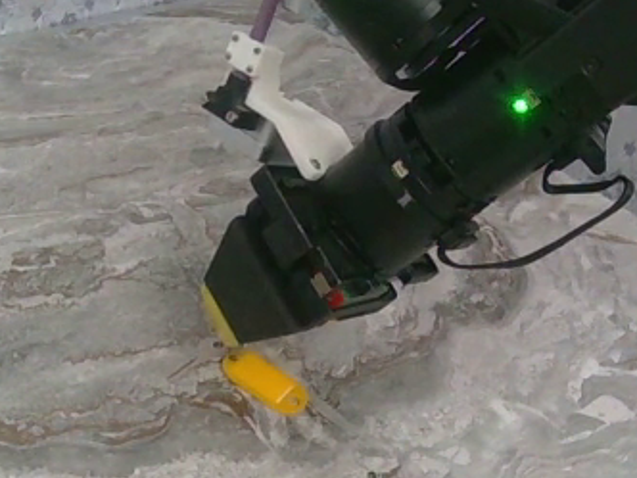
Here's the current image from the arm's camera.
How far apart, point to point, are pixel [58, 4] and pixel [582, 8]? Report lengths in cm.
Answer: around 52.4 cm
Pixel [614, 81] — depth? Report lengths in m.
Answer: around 0.251 m
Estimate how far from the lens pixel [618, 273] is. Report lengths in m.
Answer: around 0.538 m
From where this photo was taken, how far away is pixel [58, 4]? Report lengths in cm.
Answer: around 65.9 cm
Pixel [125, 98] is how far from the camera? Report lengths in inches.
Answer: around 22.4 in
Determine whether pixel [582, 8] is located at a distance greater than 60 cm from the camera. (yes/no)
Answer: no
